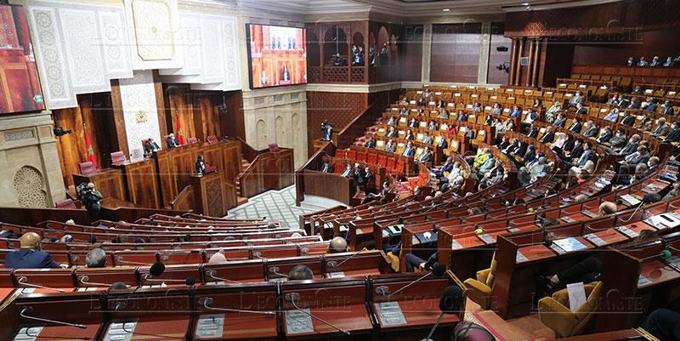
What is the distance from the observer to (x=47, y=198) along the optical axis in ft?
28.5

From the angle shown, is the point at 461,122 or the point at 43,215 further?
the point at 461,122

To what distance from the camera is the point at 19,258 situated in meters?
3.76

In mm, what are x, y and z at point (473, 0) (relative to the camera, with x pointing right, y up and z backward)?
(4221, 5395, -13102)

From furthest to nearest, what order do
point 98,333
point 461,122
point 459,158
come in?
1. point 461,122
2. point 459,158
3. point 98,333

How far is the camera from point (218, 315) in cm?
276

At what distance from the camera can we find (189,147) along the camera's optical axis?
11391 millimetres

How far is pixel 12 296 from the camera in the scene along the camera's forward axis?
8.51 ft

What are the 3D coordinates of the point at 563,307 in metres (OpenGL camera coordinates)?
(1.64, -1.01, -3.04)

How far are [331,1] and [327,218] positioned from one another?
356 inches

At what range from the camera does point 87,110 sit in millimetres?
10312

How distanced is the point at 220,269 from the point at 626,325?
3.14 m

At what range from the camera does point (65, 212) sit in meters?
7.85

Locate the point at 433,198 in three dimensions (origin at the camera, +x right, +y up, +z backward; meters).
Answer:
(1.61, -0.48, -7.07)

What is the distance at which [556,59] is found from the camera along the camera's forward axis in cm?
1406

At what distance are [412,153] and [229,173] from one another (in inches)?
217

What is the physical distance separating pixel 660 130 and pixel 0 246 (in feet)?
37.6

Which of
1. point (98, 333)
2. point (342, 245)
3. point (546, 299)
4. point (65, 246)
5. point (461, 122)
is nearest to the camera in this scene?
point (98, 333)

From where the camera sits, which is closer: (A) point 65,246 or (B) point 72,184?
(A) point 65,246

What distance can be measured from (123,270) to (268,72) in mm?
10736

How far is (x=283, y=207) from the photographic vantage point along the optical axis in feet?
37.9

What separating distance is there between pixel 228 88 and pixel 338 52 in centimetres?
518

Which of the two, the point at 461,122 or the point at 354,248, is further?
the point at 461,122
